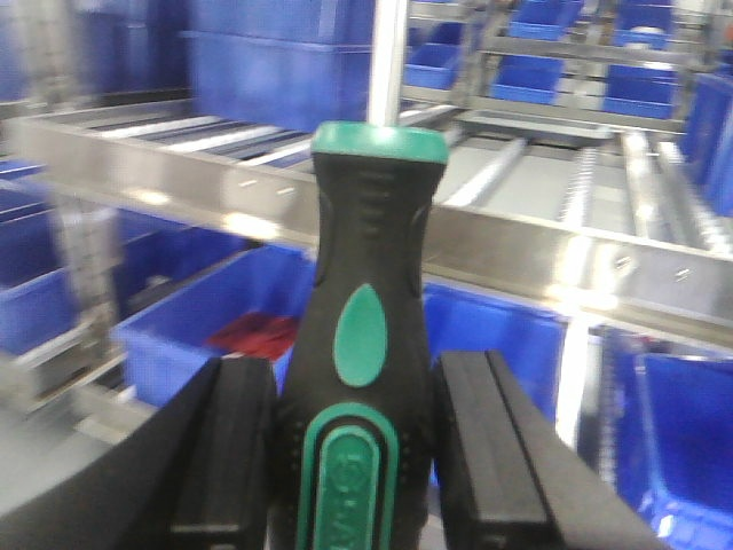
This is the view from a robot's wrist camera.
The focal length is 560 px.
(1) I wonder if point [582, 308] is further away from the camera than point [199, 397]. (yes/no)
Solution: Yes.
(2) At what distance from the camera does point [440, 400] appear?
Solution: About 10.4cm.
(3) Kindly provide the distance between point [440, 400] and point [679, 416].
Solution: About 119.6cm.
